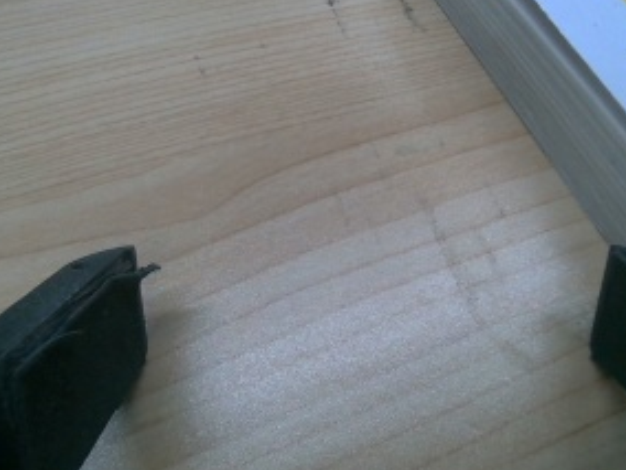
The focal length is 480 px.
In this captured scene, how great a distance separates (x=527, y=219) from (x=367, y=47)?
0.217 feet

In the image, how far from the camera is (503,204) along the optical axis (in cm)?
11.2

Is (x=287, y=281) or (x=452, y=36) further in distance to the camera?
(x=452, y=36)

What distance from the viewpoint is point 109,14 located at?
0.479ft

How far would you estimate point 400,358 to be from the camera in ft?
0.318

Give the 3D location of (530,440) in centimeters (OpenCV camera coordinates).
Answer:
(4.1, 3.9, 8.9)

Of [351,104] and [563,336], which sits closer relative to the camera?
[563,336]

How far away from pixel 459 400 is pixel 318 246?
4.4cm

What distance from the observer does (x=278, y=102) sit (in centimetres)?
12.8

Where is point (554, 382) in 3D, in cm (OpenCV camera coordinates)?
(4.8, 2.9, 9.4)

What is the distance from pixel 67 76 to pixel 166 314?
0.079 meters

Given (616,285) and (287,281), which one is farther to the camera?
(287,281)

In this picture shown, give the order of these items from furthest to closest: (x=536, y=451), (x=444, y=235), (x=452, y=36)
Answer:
(x=452, y=36) → (x=444, y=235) → (x=536, y=451)

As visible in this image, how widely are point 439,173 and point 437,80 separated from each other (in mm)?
30

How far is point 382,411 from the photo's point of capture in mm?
92

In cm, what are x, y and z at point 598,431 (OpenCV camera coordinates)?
(5.4, 3.7, 9.0)

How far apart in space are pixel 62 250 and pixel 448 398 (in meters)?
0.091

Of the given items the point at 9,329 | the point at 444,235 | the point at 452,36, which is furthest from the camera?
the point at 452,36

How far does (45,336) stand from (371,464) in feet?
0.198

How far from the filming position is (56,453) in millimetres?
63

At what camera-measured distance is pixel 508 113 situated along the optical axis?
0.408ft

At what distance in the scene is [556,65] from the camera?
0.106m

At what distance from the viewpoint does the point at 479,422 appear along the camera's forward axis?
9.1 cm
